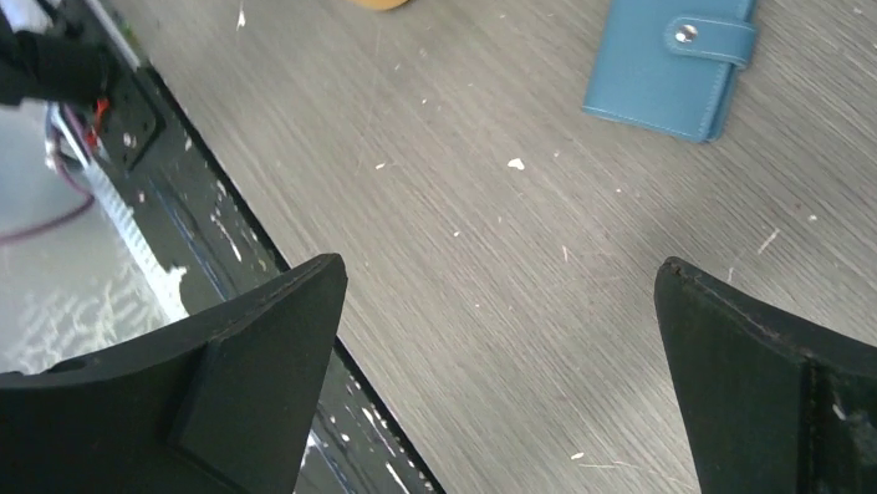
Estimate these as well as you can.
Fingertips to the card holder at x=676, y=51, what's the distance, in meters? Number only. 0.191
